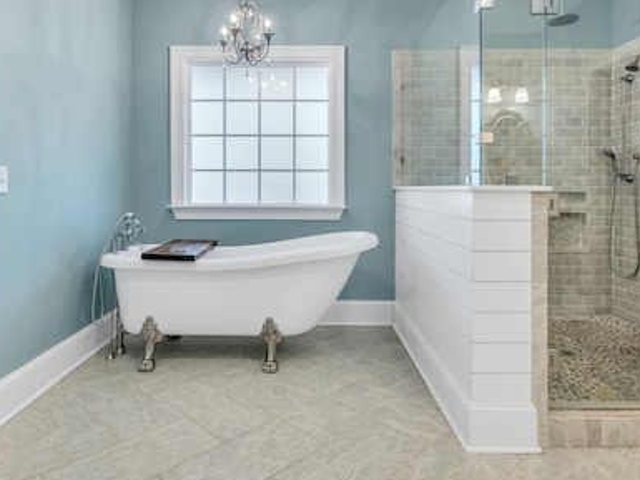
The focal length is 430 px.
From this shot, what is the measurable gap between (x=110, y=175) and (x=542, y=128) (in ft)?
8.60

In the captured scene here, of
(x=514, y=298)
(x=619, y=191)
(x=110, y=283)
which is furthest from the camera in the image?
(x=110, y=283)

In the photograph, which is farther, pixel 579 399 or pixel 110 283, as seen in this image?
pixel 110 283

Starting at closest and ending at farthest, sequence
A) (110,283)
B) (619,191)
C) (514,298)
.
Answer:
1. (514,298)
2. (619,191)
3. (110,283)

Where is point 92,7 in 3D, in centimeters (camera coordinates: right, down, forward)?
(-140, -143, 241)

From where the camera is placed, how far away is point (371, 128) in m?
3.14

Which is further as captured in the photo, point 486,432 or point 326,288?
point 326,288

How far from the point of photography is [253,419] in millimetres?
1950

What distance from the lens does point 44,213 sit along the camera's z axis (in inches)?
82.8

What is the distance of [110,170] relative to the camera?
282 cm

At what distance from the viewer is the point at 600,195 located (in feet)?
7.46

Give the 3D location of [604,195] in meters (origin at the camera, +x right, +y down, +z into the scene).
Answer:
(1.47, -0.25, 2.27)

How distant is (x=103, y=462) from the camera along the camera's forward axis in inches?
64.4

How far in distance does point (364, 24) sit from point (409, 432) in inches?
105

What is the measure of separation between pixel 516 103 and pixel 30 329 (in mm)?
2674

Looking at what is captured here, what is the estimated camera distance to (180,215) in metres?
3.18

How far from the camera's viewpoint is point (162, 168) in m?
3.16

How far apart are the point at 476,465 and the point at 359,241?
1.20 meters

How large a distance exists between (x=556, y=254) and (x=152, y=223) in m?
2.63

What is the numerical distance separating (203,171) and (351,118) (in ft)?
4.00

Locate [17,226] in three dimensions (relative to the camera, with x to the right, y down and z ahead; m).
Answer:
(-1.39, -0.07, 1.91)

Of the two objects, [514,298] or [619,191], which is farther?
[619,191]

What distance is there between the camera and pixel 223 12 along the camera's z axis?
2991 mm
